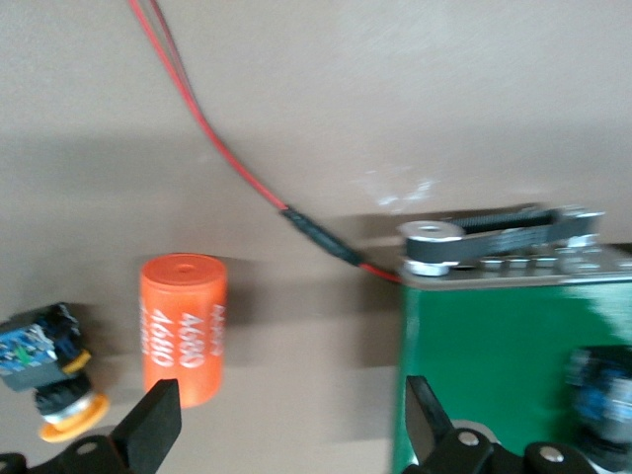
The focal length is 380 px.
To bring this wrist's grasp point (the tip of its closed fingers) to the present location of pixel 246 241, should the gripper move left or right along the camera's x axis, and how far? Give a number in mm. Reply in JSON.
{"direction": "left", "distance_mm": 35}

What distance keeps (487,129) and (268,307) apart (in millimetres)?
179

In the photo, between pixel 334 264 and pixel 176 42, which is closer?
pixel 176 42

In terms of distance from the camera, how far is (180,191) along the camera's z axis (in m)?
0.225

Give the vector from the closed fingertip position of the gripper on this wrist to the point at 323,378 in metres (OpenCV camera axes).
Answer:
(0.013, 0.039, 0.118)

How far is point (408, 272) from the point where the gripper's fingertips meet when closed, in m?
0.077

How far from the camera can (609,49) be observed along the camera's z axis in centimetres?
22.3

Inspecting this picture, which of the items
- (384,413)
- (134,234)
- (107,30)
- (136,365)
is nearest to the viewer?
(107,30)

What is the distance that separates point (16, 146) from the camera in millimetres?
207

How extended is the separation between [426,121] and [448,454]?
182 mm

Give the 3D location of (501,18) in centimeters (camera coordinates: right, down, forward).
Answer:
(10.1, -12.4, 21.1)

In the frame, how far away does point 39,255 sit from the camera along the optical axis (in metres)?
0.230

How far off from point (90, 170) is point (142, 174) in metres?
0.029

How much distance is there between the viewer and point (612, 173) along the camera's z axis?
0.821 feet

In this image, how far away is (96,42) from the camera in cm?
19.5

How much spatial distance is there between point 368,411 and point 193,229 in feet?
0.630

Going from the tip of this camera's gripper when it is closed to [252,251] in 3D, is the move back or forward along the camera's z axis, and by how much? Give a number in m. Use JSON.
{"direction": "forward", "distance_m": 0.079}

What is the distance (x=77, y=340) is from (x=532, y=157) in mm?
313

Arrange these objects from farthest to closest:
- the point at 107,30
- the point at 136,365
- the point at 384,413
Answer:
1. the point at 384,413
2. the point at 136,365
3. the point at 107,30

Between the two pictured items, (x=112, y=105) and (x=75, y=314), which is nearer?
(x=112, y=105)

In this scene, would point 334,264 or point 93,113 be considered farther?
point 334,264

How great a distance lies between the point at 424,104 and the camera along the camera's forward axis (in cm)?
22.2

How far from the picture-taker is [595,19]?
21.6 centimetres

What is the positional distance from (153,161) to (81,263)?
8.1cm

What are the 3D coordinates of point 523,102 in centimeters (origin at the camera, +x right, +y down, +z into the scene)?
(12.3, -8.4, 22.8)

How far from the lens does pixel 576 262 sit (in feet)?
0.687

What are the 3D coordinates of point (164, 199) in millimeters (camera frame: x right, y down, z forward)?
(-92, -25, 226)
